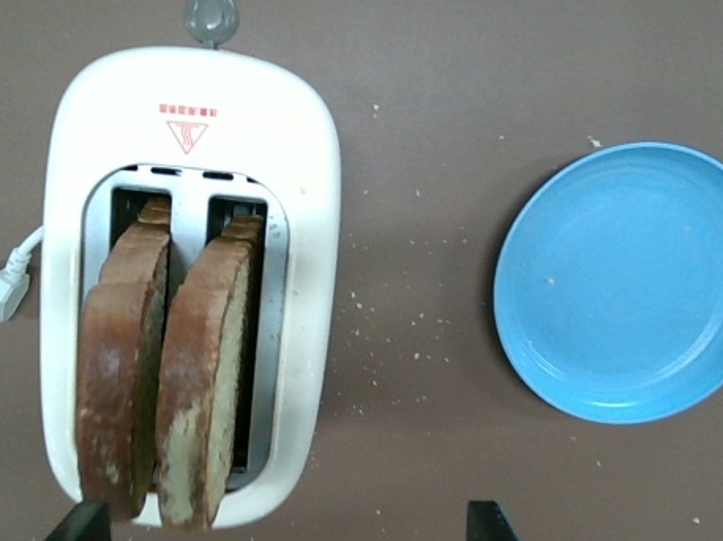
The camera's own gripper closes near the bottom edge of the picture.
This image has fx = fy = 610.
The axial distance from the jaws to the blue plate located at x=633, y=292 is 27.7 cm.
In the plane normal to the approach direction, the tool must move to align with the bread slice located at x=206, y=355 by 3.0 cm left and 3.6 cm up.
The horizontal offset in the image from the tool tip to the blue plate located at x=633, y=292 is 22.9 cm right.
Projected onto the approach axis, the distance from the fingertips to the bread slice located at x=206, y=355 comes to 4.0 cm.
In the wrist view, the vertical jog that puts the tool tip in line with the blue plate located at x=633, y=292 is 3.2 cm up.
